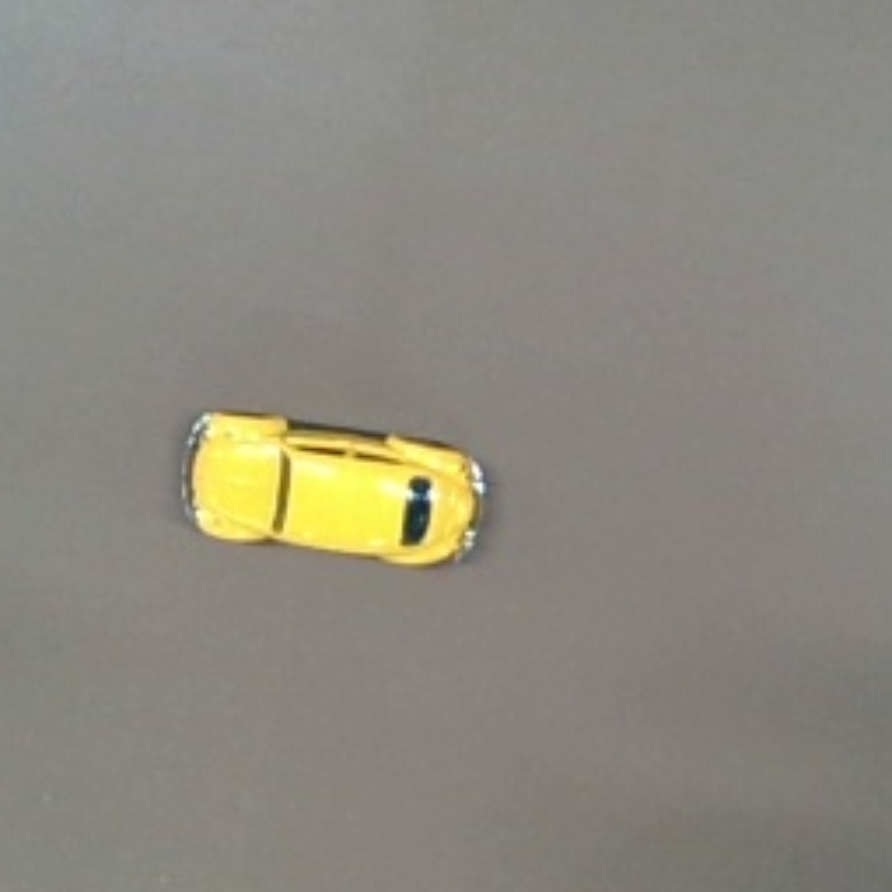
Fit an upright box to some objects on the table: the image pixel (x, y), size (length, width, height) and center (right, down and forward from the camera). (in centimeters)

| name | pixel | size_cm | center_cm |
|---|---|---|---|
| yellow toy car | [246, 477] | [11.1, 4.5, 3.5] | [-4.2, 1.5, 50.8] |

